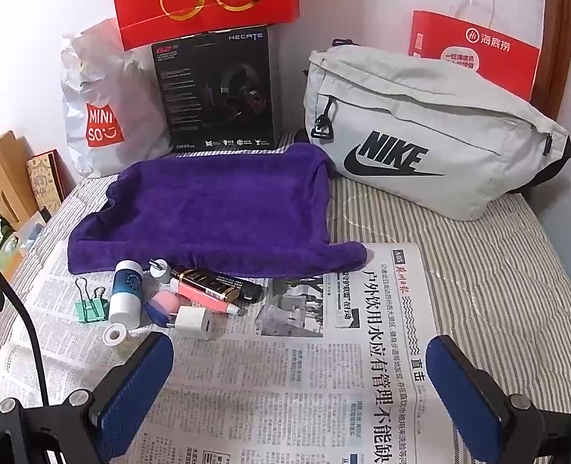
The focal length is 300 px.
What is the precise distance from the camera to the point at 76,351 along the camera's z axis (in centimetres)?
25.5

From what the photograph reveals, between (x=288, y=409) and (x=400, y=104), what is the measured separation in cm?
38.3

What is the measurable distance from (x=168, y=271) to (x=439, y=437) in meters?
0.33

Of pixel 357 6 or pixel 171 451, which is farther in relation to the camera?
pixel 357 6

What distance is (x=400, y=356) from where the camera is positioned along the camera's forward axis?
24.4 centimetres

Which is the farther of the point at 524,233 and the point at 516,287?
the point at 524,233

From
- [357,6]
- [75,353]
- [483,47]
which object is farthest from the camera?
[357,6]

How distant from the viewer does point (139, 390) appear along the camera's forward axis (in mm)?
71

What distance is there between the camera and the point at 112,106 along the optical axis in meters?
0.41

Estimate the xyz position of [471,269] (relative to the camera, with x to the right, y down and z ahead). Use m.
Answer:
(0.228, 0.043, 0.312)

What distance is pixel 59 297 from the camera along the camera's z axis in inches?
12.46

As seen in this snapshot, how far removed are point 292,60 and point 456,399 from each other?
0.58 meters

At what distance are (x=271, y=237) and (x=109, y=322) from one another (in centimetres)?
22.5

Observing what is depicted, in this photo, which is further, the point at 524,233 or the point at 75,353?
the point at 524,233

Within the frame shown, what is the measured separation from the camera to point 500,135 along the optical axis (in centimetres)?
28.9

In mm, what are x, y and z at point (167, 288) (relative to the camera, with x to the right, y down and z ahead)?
(-139, 65, 324)

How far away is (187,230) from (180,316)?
0.491 ft

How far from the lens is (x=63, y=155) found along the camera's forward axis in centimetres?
70.0

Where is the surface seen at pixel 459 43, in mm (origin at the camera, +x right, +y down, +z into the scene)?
(271, -310, 344)

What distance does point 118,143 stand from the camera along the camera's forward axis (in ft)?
1.54

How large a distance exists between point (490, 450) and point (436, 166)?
36.1 centimetres

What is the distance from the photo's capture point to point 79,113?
44.0 centimetres

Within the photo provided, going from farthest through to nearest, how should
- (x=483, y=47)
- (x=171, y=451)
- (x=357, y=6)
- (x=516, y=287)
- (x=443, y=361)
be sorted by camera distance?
1. (x=357, y=6)
2. (x=483, y=47)
3. (x=516, y=287)
4. (x=171, y=451)
5. (x=443, y=361)
